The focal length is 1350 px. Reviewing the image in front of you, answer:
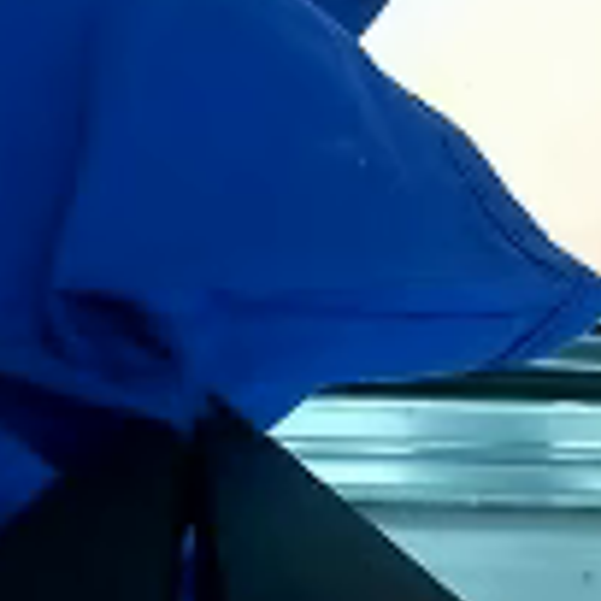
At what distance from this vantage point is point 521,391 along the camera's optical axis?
45.9 centimetres

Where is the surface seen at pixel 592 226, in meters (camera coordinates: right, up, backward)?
(0.092, 0.024, -0.440)

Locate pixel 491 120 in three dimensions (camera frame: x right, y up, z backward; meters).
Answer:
(0.059, 0.056, -0.425)

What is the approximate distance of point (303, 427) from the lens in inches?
18.04

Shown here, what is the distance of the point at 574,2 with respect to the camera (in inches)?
16.27

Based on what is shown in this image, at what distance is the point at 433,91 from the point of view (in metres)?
0.420

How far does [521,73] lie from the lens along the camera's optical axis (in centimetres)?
42.0

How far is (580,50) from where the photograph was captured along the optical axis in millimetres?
419

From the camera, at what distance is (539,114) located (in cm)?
42.5

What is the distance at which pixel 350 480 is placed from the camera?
46.6 cm

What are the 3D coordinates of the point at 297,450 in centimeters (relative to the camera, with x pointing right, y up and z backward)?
(-0.1, -5.1, -46.1)

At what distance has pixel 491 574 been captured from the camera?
0.477 m
